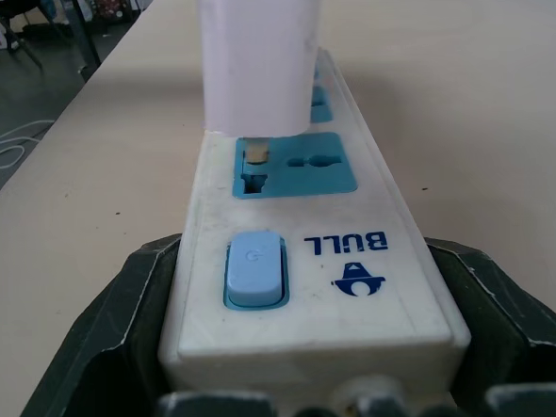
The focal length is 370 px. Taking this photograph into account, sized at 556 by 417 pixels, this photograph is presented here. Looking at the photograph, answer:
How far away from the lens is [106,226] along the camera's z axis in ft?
0.48

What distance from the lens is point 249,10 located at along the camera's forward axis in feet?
0.20

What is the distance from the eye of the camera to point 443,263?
0.08 meters

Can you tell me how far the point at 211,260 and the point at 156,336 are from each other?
18 mm

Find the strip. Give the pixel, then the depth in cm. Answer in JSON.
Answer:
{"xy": [296, 268], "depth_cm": 7.3}

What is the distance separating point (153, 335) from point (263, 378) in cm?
2.0

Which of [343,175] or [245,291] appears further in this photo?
[343,175]

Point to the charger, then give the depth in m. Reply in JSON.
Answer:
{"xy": [259, 55], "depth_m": 0.064}

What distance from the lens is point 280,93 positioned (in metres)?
0.07

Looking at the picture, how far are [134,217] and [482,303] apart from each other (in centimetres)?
12.7

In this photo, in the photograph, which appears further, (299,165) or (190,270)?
(299,165)

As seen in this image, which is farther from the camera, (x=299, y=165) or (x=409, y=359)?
(x=299, y=165)

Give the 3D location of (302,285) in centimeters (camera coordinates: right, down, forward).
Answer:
(0.5, 1.5, 7.1)

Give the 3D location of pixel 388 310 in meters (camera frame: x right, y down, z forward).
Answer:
(0.019, 0.018, 0.066)

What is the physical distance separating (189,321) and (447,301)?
0.150ft

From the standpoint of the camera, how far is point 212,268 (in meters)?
0.07

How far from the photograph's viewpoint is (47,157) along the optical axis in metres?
0.19

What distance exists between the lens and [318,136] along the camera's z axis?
0.11 meters

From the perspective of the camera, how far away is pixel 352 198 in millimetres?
87
